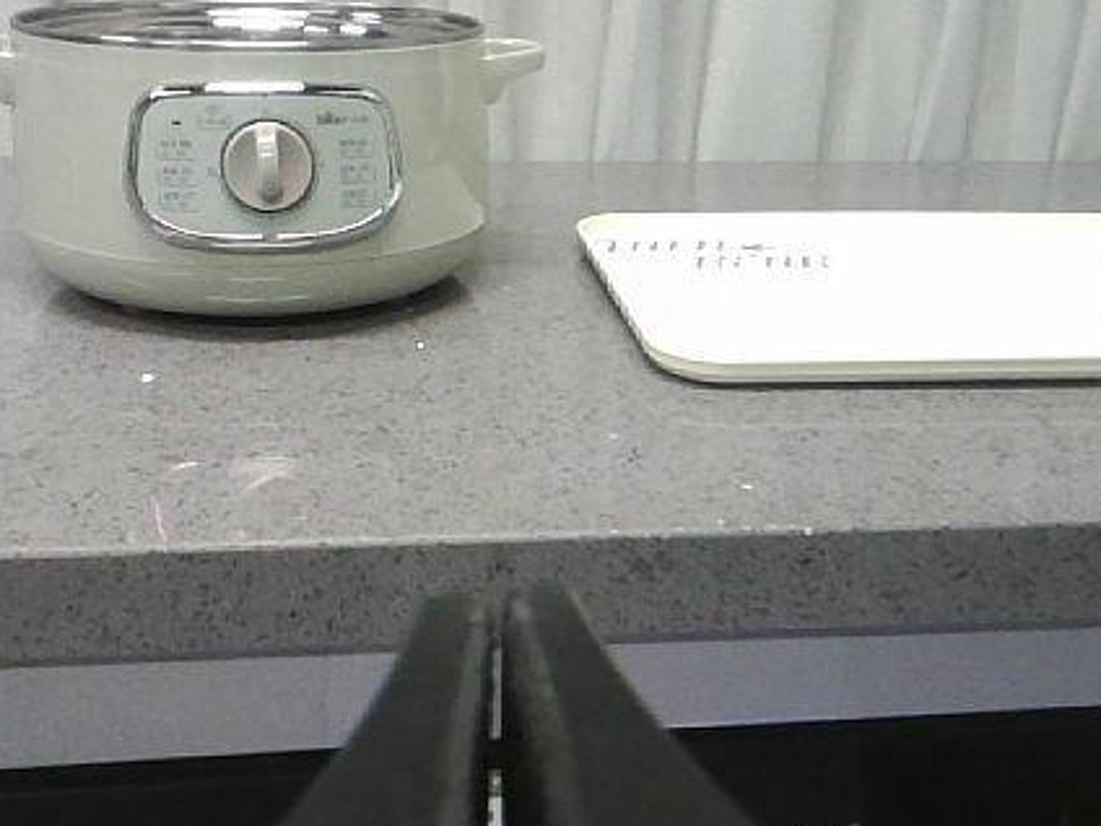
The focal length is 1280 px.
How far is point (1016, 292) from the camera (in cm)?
67.4
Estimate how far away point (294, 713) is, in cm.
41.0
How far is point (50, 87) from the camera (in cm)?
54.5
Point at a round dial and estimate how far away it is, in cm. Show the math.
Pixel: (266, 154)
Endpoints: (267, 120), (267, 211)
Span in pixels = 211 - 120 = 91 px
Physical span: about 3.7 cm
Depth = focal length * physical span / span in pixels = 1280 * 3.7 / 91 = 52.0 cm
